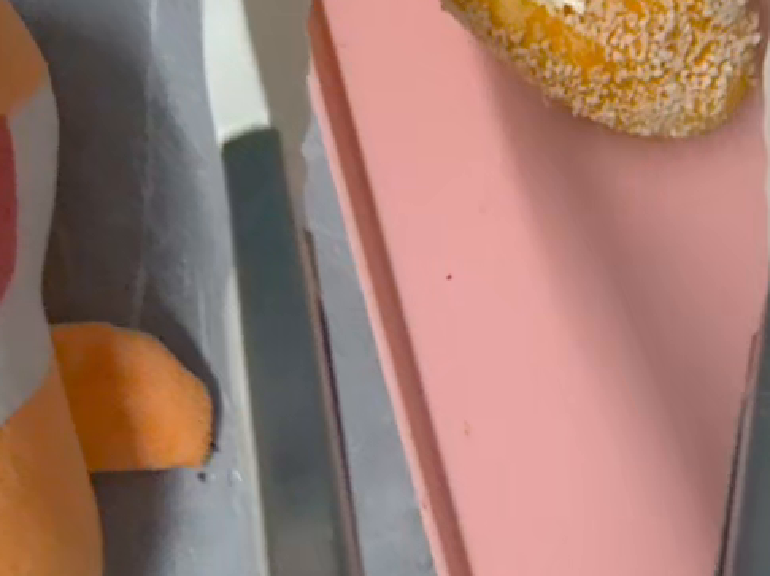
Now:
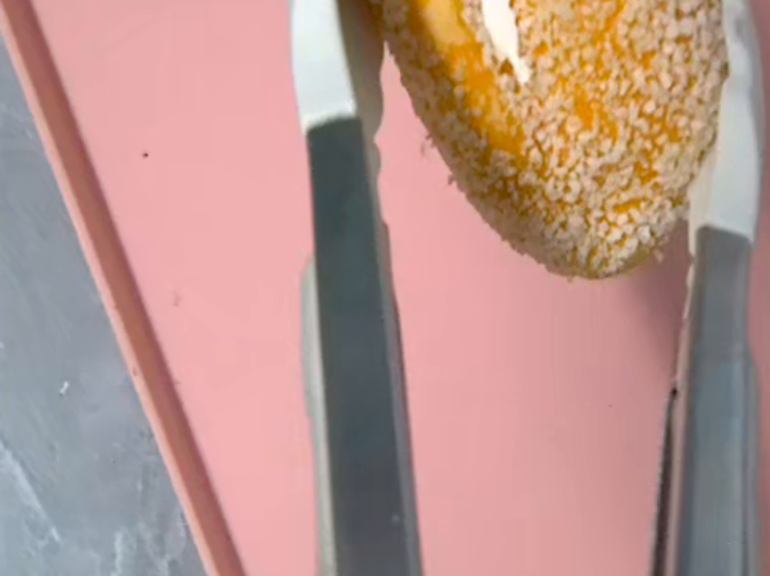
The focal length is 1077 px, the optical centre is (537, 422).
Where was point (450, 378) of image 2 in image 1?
hidden
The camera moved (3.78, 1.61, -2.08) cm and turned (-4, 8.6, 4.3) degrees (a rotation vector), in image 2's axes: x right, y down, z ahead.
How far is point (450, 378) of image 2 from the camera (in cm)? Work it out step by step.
Match in image 1: hidden, so can't triangulate
Depth ≈ 30.5 cm
